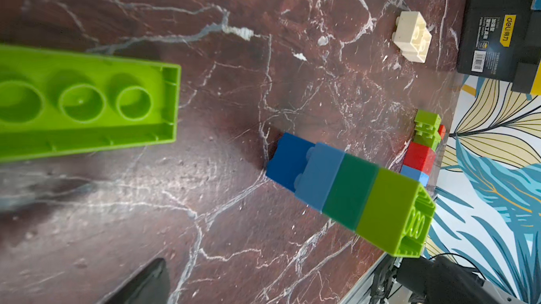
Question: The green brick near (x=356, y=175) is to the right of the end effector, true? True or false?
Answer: true

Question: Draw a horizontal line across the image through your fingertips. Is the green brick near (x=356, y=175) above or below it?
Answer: above

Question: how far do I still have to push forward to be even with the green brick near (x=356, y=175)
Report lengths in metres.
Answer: 0.04

